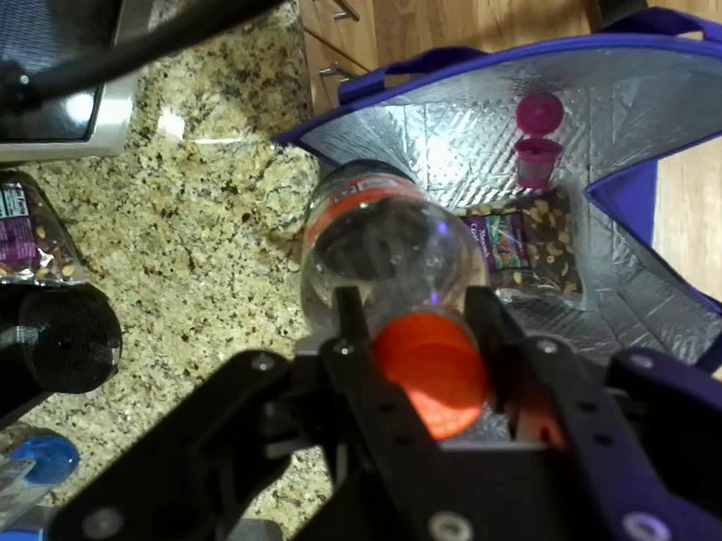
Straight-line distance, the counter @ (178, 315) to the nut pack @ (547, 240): 42.6 cm.
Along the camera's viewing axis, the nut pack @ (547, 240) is 65.5 cm out.
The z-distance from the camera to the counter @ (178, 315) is 59.1 cm.
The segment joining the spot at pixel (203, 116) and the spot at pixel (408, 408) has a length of 49.8 cm.
